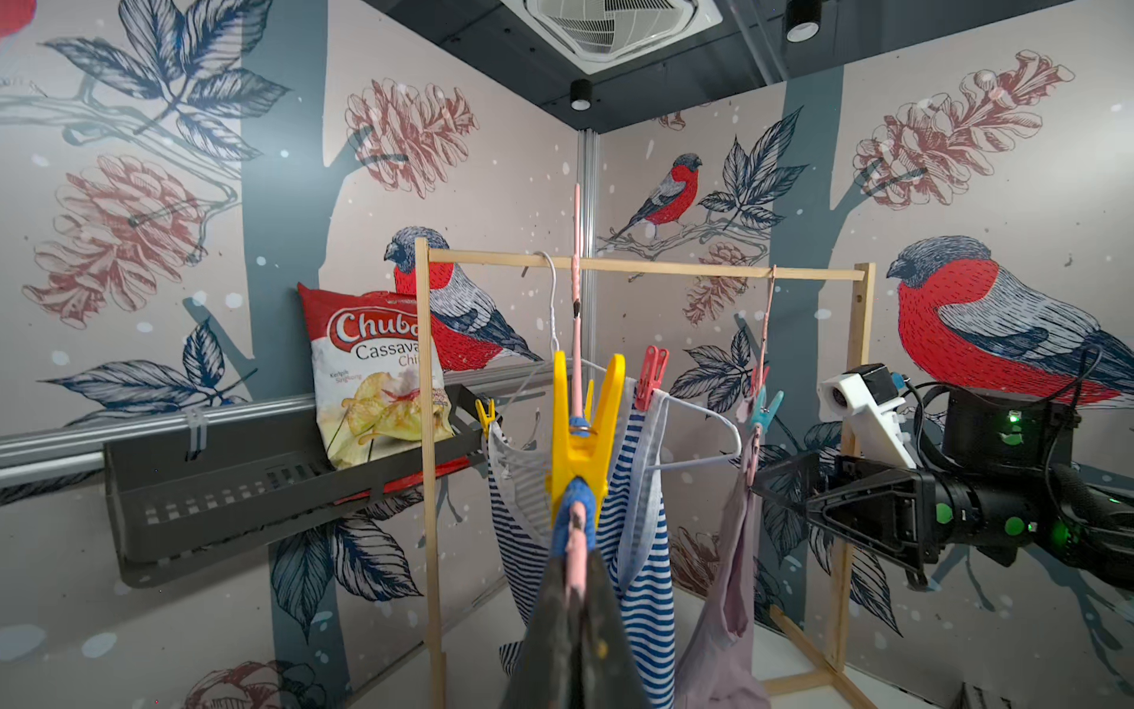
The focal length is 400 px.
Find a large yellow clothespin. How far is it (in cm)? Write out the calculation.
Pixel: (580, 454)
Edges: (553, 437), (614, 439)
Apparent size = √((614 − 553)² + (439 − 437)²) = 61 px
Real size ≈ 1.7 cm
Depth = focal length × real size / apparent size = 400 × 1.7 / 61 = 11.1 cm
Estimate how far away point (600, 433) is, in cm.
11.1
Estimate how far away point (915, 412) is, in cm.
35.4
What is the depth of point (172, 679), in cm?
46.0
